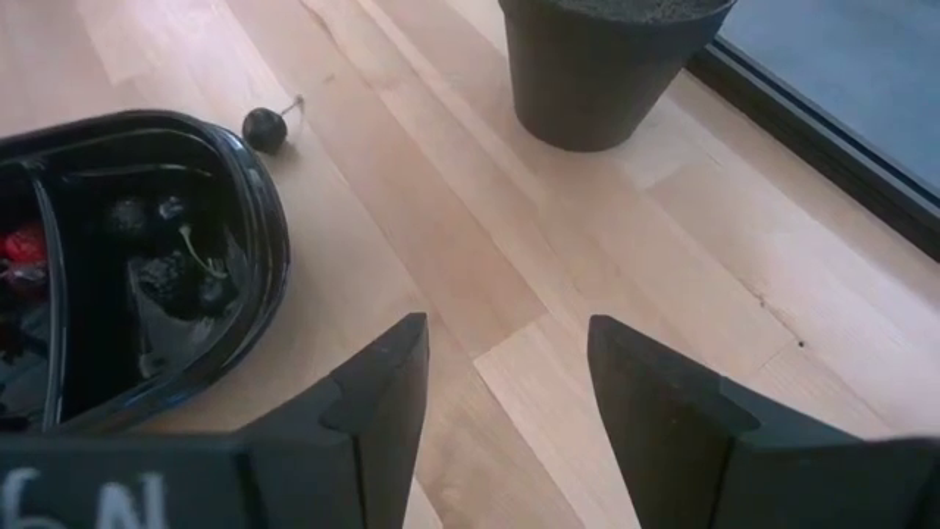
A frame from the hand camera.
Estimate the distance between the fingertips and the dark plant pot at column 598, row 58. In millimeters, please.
165 millimeters
